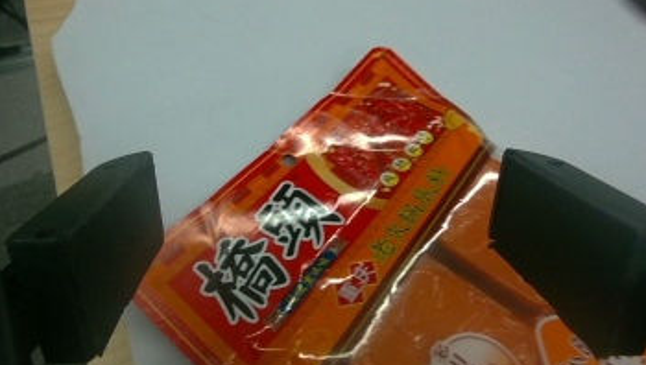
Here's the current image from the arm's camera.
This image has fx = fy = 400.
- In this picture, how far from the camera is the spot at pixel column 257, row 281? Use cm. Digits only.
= 16.2
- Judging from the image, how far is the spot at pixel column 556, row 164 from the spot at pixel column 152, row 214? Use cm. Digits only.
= 9.4
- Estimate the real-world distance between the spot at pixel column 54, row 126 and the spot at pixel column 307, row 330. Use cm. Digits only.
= 17.7
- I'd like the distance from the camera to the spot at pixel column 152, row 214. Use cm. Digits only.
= 9.5
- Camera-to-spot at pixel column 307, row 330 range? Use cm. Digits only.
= 15.1
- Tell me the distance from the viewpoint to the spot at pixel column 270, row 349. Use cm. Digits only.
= 14.7
